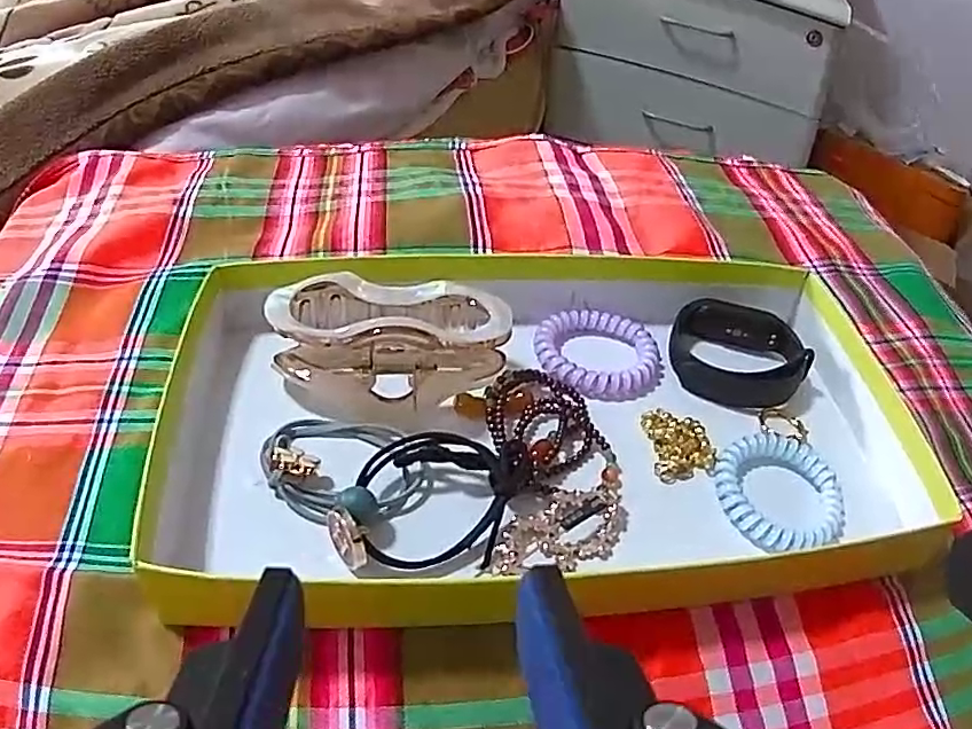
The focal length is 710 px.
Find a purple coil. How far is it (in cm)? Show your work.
Location: (630, 384)
Edges: (535, 343), (663, 368)
Apparent size = √((663 − 535)² + (368 − 343)²) = 130 px
Real size ≈ 5.4 cm
Distance = focal length × real size / apparent size = 710 × 5.4 / 130 = 29.5 cm
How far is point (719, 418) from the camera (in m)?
0.266
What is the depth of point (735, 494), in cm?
23.7
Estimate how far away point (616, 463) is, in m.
0.249
